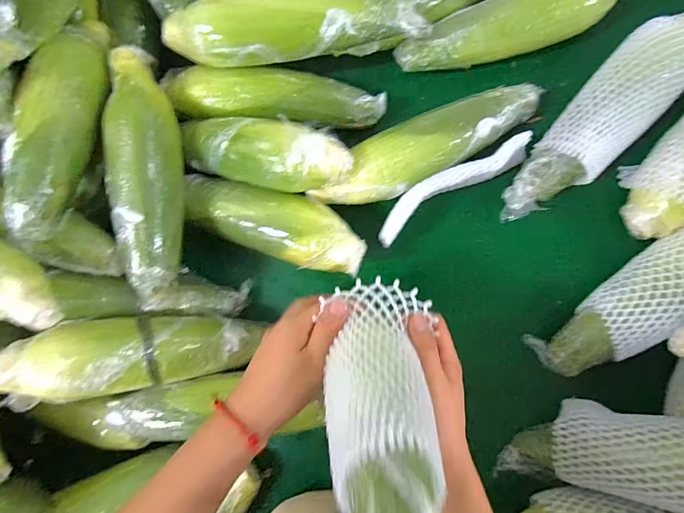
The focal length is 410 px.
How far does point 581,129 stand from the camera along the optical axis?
1.221ft

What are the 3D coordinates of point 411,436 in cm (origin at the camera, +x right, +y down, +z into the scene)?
(3.9, 9.8, 23.0)

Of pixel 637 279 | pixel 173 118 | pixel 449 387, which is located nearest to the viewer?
pixel 449 387

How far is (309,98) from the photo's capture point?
0.410m

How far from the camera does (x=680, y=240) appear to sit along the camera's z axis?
1.197 feet

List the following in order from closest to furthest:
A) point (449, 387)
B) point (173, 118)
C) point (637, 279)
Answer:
point (449, 387) → point (637, 279) → point (173, 118)

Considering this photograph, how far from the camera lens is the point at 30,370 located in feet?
1.131

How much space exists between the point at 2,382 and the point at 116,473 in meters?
0.135

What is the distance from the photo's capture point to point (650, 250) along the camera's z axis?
1.248 feet

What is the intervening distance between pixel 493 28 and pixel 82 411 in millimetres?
554

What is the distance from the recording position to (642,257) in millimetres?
381

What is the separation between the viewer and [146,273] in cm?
37.9

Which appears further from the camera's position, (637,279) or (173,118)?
(173,118)

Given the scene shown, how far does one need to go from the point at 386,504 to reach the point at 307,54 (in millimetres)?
370

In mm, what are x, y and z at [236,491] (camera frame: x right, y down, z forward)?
(-101, 227, 425)

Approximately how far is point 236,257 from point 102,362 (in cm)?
15.8

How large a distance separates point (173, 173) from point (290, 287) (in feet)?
0.538

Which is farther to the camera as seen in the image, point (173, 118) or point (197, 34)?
point (173, 118)

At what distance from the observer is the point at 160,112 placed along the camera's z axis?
1.324ft

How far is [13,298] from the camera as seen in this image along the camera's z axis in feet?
1.060

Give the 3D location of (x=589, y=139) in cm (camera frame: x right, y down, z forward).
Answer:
(23.8, -11.3, 36.8)

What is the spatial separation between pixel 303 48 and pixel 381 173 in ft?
0.460
